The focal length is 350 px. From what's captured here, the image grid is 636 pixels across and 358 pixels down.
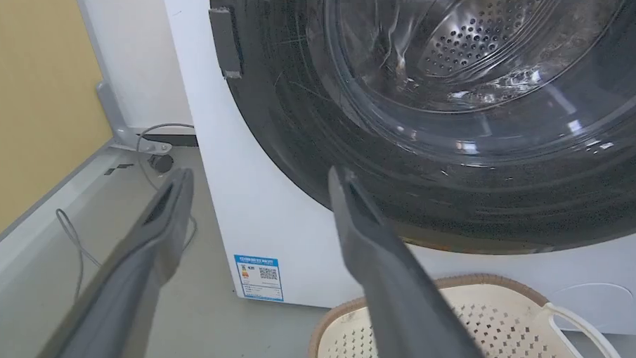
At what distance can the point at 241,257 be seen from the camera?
523 mm

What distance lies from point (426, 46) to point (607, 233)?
25.5cm

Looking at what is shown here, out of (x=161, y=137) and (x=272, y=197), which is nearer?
(x=272, y=197)

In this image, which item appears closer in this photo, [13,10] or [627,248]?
[627,248]

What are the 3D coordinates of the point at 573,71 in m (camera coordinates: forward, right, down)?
(0.355, 0.246, -0.105)

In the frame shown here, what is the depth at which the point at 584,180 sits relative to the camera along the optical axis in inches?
13.92

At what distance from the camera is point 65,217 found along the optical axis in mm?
808

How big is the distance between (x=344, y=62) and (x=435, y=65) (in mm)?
97

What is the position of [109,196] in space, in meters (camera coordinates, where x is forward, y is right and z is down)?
(0.883, -0.575, 0.051)

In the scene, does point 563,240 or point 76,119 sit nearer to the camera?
point 563,240

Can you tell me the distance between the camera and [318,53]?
0.329m

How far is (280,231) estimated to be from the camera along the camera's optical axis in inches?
18.78

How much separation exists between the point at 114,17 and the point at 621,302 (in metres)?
1.165

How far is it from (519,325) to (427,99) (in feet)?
1.023

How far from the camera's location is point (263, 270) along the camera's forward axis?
0.536 meters

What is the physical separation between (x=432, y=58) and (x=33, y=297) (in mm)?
830

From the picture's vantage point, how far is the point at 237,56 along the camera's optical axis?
0.294 meters

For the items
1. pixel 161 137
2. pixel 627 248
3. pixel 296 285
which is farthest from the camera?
pixel 161 137

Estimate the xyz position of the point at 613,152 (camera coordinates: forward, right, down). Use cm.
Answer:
(33.9, 26.7, -2.5)

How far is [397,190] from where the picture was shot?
38.2 centimetres

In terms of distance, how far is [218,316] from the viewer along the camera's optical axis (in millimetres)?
605

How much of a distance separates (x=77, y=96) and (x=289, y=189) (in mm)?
757

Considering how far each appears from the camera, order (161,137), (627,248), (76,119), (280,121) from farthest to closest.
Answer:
(161,137) > (76,119) > (627,248) > (280,121)
